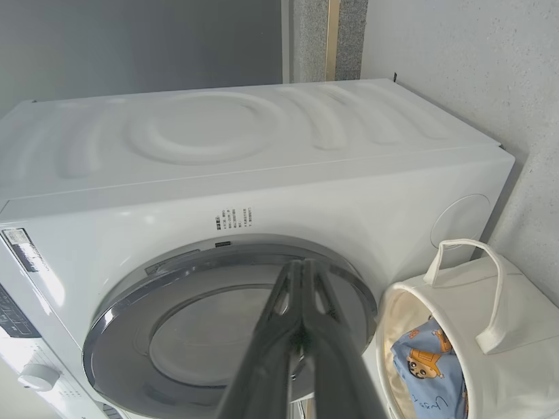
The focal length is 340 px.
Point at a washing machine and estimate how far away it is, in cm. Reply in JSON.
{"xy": [106, 230], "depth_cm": 40.4}
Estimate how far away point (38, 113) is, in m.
0.60
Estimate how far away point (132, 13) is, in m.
0.87
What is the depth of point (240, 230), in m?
0.45
